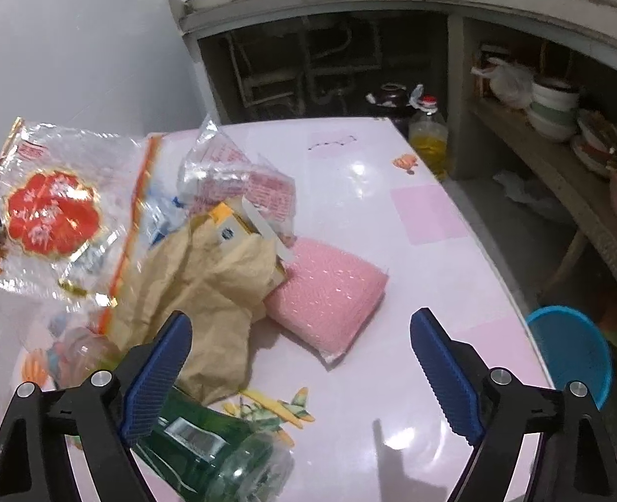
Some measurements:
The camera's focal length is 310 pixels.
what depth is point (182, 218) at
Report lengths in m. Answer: About 0.195 m.
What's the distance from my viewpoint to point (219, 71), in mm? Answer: Its depth is about 1103 mm.
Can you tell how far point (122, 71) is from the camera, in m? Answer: Looks like 0.528 m.
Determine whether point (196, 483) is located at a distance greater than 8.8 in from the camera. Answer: no
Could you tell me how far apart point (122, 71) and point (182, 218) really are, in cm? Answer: My estimate is 62.7 cm.
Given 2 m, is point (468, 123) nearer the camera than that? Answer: yes
